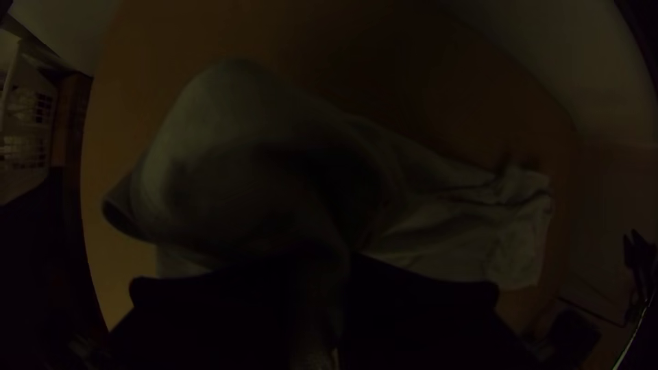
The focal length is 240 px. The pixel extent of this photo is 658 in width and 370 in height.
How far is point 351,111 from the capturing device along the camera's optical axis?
222 millimetres

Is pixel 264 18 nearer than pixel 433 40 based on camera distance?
Yes

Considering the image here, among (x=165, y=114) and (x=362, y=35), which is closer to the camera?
(x=165, y=114)

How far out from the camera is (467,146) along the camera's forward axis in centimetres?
25.3

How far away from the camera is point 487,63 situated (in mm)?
255

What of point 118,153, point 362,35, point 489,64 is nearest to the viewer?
point 118,153

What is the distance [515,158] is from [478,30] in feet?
0.722

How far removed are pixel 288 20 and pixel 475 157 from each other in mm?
278

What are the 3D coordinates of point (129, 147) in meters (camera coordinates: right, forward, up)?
(-0.184, 0.182, 0.040)

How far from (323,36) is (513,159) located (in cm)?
33.2

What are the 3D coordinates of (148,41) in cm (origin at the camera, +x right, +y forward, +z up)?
(-18.1, 17.3, 16.1)

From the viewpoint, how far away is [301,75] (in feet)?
0.688

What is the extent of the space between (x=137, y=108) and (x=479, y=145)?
407mm

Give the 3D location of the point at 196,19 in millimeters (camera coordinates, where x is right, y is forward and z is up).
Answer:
(-126, 182, 181)

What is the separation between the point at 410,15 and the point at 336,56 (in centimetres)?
13.5

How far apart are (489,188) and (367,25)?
23.7 centimetres

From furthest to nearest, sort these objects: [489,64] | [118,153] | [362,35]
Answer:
1. [489,64]
2. [362,35]
3. [118,153]

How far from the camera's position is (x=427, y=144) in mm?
241

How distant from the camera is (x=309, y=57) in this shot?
0.687 feet

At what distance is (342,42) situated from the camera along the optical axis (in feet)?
0.702

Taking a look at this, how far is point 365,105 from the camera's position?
0.224 metres

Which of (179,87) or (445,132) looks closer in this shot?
(179,87)

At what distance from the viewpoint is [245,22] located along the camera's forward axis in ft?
0.635
